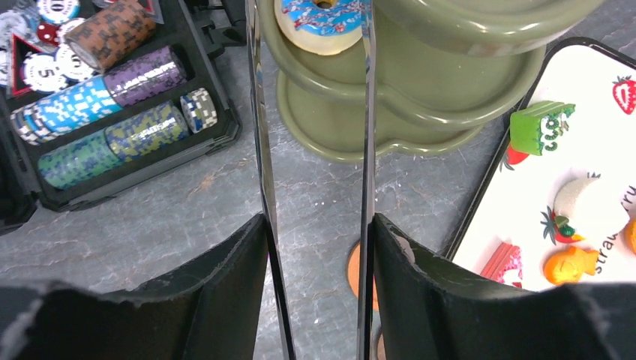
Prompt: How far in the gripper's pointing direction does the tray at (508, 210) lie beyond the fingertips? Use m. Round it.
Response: ~0.12 metres

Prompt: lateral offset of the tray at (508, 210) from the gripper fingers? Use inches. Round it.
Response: 8 inches right

